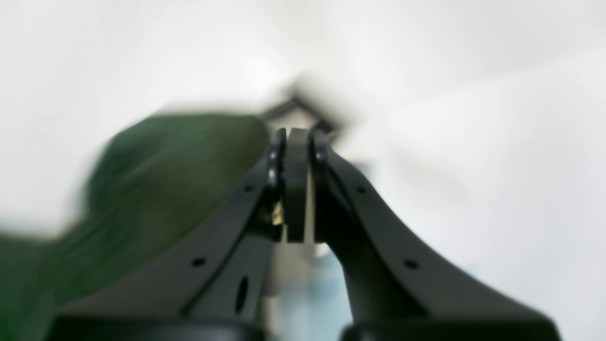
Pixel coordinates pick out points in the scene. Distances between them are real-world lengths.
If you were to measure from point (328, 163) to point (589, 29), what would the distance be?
0.164m

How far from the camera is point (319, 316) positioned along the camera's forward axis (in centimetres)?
15.6

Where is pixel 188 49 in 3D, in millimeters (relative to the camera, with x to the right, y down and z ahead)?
(-65, -69, 147)

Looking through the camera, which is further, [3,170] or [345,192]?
[3,170]

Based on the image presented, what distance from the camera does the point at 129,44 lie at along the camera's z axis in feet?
0.490

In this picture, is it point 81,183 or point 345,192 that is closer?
point 345,192

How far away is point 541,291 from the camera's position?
15.1cm

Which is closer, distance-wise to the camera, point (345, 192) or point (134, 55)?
point (345, 192)

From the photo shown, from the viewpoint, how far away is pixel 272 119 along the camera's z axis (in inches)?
5.80

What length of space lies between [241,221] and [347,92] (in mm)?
102

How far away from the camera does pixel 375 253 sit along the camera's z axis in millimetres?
62

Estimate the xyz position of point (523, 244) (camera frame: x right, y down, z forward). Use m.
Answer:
(0.128, 0.043, 0.149)

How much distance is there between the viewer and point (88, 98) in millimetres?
152

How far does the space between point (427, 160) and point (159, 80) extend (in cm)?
16.0

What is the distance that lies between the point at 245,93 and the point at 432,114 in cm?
10.6

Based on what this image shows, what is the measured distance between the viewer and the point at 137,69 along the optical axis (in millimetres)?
150

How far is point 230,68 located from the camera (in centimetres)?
14.7

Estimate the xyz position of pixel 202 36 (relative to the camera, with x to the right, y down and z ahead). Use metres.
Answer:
(-0.057, -0.076, 0.146)

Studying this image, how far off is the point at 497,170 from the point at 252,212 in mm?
143

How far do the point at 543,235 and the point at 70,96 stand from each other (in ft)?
0.948

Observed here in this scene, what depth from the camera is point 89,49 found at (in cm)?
15.1
